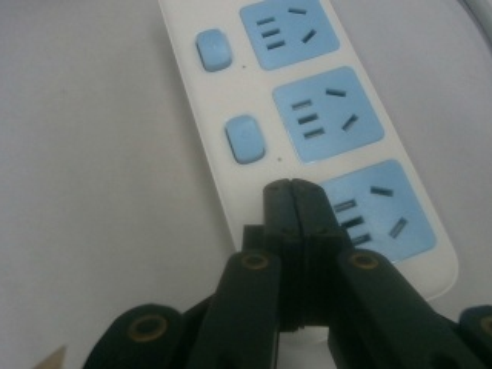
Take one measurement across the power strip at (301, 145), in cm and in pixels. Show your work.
Physical span ≈ 7.0 cm
Endpoints: (217, 188), (382, 106)
Span in pixels = √((382 - 217)² + (188 - 106)²) = 184 px
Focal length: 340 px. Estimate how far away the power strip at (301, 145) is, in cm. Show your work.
Depth = focal length · physical span / span in pixels = 340 · 7.0 / 184 = 12.9 cm
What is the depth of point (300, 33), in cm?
13.7
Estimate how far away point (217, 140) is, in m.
0.126
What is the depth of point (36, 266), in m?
0.141
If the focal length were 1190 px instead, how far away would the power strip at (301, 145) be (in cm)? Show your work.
Depth = focal length · physical span / span in pixels = 1190 · 7.0 / 184 = 45.3 cm
